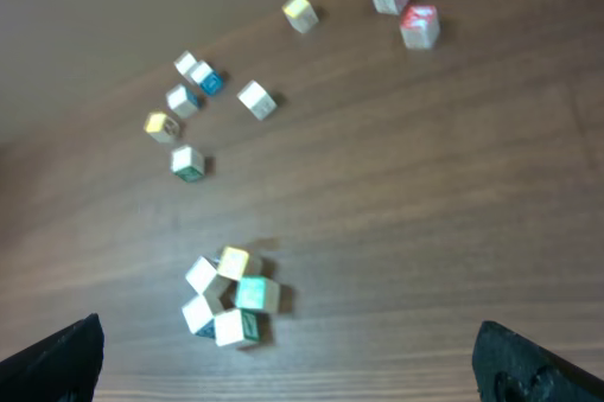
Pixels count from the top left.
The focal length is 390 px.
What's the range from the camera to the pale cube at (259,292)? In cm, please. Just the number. 36.6
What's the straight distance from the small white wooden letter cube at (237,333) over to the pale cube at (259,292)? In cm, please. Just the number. 4.3
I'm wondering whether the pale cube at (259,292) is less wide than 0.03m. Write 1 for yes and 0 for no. 0
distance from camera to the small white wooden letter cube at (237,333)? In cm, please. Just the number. 35.8
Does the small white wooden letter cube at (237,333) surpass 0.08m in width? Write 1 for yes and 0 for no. 0
